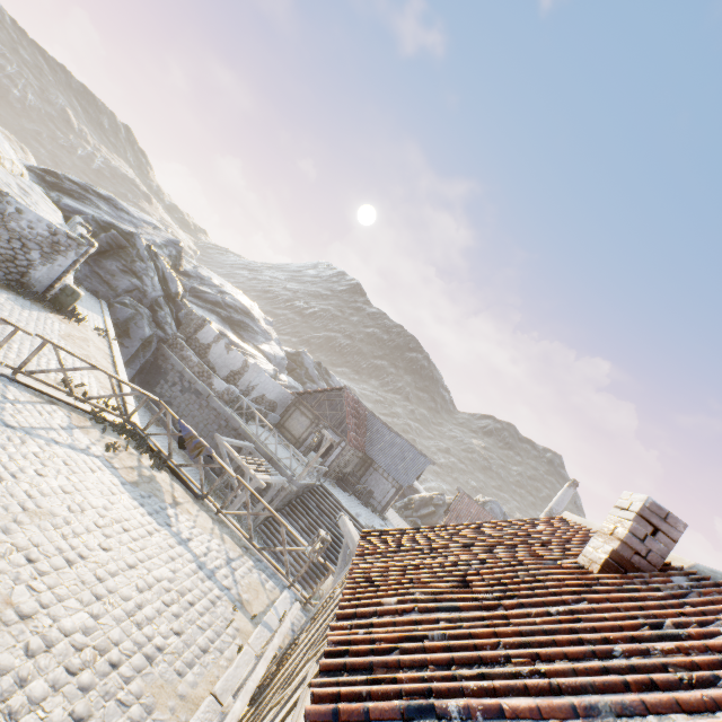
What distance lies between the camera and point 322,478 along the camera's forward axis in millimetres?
24969

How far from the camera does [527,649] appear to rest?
3.05 meters

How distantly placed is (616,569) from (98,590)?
7.55 meters

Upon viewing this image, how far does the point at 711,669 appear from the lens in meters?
2.62

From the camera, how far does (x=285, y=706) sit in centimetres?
374

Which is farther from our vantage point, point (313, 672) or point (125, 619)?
point (125, 619)

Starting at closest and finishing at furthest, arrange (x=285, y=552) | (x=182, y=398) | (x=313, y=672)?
1. (x=313, y=672)
2. (x=285, y=552)
3. (x=182, y=398)

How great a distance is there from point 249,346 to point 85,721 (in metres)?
33.0

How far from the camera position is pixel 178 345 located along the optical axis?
2484cm

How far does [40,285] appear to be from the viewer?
48.4 feet

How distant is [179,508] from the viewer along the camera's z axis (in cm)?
942

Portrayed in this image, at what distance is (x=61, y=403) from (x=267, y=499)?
38.0 ft

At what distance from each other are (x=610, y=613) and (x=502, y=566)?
1.62m

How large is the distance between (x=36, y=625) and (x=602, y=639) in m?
6.61

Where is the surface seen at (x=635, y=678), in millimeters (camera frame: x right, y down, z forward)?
(1920, 2220, 2523)

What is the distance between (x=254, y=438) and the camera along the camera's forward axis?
2109 cm

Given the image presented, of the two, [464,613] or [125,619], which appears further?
[125,619]

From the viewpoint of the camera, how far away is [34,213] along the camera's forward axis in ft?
42.8

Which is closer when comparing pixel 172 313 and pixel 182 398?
pixel 182 398

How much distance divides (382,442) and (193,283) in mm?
23778

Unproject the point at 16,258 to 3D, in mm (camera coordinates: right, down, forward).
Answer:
(-12866, -3811, 13477)

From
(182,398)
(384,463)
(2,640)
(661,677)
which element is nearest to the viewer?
(661,677)

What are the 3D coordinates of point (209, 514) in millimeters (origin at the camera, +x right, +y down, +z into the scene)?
(-4282, 4346, 10188)
